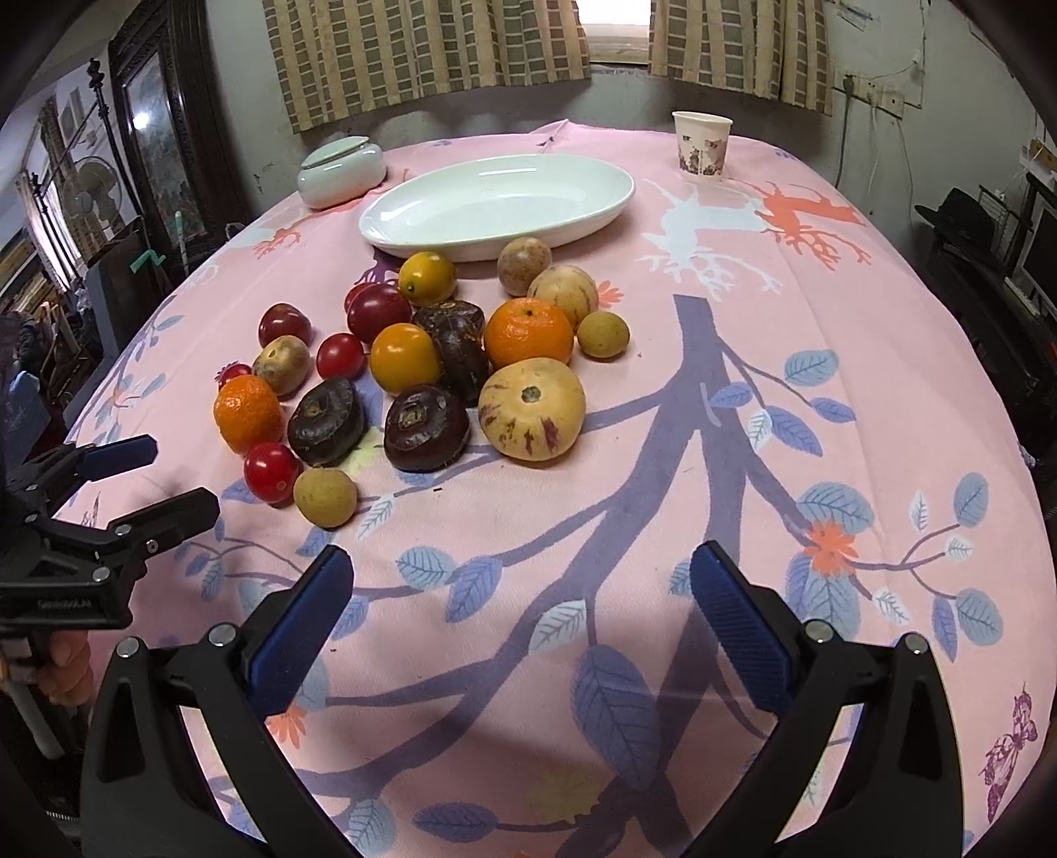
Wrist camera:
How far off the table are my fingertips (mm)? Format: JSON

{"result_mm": 25}

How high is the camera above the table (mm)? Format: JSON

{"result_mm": 148}

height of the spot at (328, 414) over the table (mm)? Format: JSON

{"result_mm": 18}

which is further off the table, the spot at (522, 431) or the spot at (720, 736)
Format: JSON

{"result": "spot at (522, 431)"}

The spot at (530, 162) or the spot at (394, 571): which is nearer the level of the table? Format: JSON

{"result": "spot at (394, 571)"}

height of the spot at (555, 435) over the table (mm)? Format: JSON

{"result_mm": 19}

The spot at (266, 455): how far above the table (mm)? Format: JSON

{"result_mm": 22}

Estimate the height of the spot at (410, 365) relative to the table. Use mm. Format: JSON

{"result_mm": 22}

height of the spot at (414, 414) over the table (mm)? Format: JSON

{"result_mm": 16}

